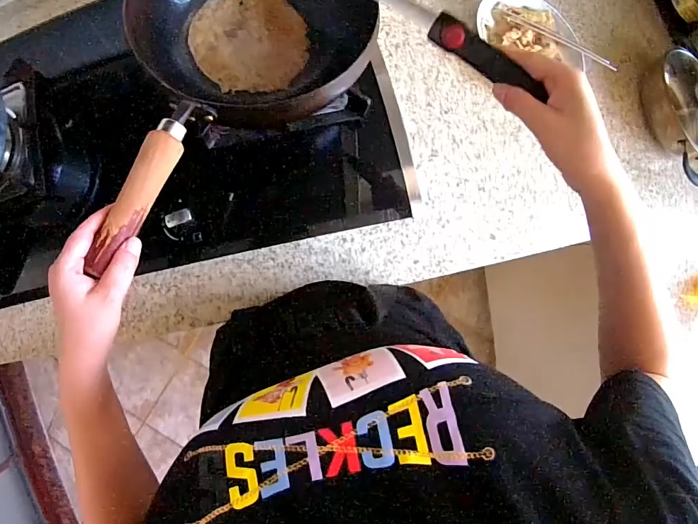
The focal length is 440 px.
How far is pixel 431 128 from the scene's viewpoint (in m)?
0.59

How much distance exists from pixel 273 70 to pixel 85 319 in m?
0.36

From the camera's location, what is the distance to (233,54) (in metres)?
0.49

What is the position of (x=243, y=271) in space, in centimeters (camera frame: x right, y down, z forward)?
(-13.7, 1.2, 55.9)

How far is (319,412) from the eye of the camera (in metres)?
0.23

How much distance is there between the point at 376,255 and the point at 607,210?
13.38 inches

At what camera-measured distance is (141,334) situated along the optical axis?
53.4 cm

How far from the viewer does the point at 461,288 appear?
1377mm

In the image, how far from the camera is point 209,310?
1.804ft

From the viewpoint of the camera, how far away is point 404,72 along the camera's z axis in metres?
0.59

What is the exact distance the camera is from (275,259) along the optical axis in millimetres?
565

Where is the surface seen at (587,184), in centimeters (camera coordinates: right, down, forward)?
(18.3, -5.8, 29.1)

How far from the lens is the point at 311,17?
19.66 inches

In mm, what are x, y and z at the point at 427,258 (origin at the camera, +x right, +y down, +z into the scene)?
(108, -5, 593)
